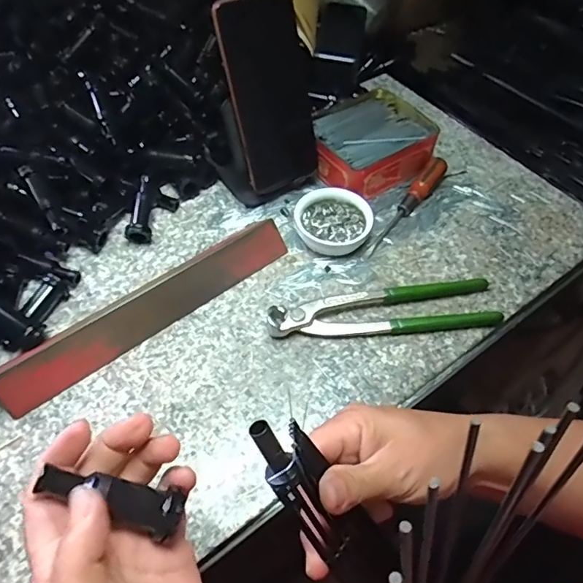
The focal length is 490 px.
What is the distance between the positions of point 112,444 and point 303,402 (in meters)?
0.169

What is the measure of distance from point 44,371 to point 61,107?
0.267 metres

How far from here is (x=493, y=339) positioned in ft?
1.417

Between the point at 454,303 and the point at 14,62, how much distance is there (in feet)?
1.559

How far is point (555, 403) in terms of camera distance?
92.4 centimetres

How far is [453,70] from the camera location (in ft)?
2.146

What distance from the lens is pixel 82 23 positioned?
1.699 feet

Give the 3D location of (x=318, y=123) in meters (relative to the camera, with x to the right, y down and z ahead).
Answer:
(0.029, -0.182, 0.531)

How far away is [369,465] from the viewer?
28.0 cm

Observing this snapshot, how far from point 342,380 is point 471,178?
0.297m

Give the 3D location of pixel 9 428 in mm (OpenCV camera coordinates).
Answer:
(-207, 101, 366)

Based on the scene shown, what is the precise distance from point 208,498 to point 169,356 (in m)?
0.118

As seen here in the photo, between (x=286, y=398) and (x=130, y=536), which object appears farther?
(x=286, y=398)

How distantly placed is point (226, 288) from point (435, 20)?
2.076 ft

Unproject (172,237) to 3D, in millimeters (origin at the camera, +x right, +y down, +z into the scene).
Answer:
(-115, -53, 482)

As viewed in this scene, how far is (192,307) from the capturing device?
431 millimetres

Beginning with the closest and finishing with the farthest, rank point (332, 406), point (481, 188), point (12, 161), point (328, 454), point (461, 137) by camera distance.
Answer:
point (328, 454), point (332, 406), point (12, 161), point (481, 188), point (461, 137)

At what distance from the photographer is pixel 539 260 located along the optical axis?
477 millimetres

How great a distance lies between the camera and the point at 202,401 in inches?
15.01

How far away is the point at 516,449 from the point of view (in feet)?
1.016

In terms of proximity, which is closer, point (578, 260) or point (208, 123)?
point (578, 260)

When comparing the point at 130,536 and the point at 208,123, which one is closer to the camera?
the point at 130,536

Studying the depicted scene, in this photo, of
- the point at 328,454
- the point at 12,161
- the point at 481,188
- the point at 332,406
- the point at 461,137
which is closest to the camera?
the point at 328,454
